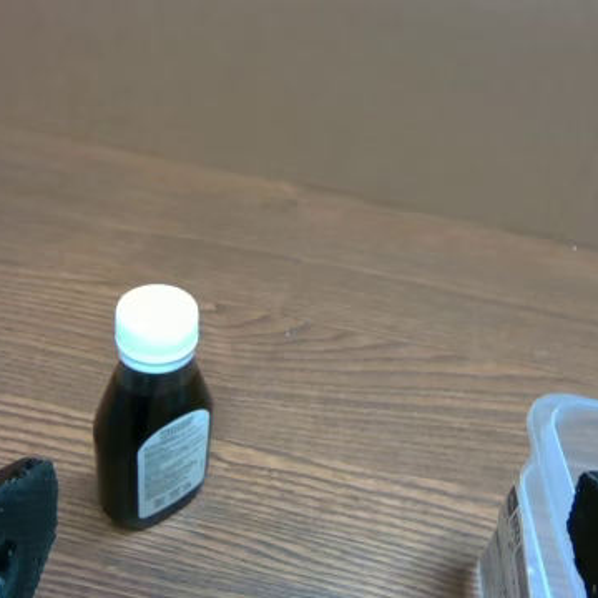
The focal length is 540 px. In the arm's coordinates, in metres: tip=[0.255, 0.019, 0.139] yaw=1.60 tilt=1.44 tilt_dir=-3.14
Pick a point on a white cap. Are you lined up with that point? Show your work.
White cap: at (158, 323)
Spot straight below the gripper: below the picture
Error right in the picture ≈ -0.047 m
Error up in the picture ≈ 0.094 m
Picture right, in the arm's axes = (cos(yaw), sin(yaw)) = (cos(1.60), sin(1.60)) = (-0.029, 1.000)
Picture up, in the arm's axes = (-sin(yaw), cos(yaw)) = (-1.000, -0.029)
Move = error right × picture right + error up × picture up = -0.047 × (-0.029, 1.000) + 0.094 × (-1.000, -0.029) = (-0.093, -0.050) m
New position = tip + move = (0.255, 0.019) + (-0.093, -0.050) = (0.162, -0.031) m
Length of the move = √((-0.093)² + (-0.050)²) = 0.106 m
Lined up (within 0.02 m)? 0.106 ≥ 0.02, so no
